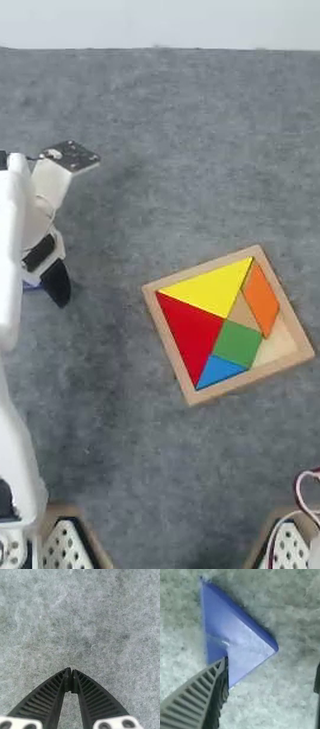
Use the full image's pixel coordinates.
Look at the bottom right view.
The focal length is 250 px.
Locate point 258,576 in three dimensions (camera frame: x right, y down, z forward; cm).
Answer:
(0.7, -2.9, 9.8)

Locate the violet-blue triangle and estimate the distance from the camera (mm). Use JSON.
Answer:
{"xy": [234, 635], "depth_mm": 108}

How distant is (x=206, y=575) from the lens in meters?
0.10

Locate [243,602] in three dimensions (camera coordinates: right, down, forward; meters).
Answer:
(0.001, -0.020, 0.104)

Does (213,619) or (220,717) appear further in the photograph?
(220,717)

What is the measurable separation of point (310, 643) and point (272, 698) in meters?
0.04

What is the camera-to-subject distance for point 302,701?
0.466 ft

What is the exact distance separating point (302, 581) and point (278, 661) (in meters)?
0.04

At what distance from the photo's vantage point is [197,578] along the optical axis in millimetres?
97

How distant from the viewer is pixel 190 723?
0.09m

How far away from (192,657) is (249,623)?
0.104 feet

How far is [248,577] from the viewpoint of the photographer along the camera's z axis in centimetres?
9.8

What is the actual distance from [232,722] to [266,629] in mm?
64

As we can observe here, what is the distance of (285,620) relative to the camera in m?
0.11

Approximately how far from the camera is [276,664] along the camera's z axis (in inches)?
4.90

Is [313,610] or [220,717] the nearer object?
[313,610]

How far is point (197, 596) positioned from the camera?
0.333 feet
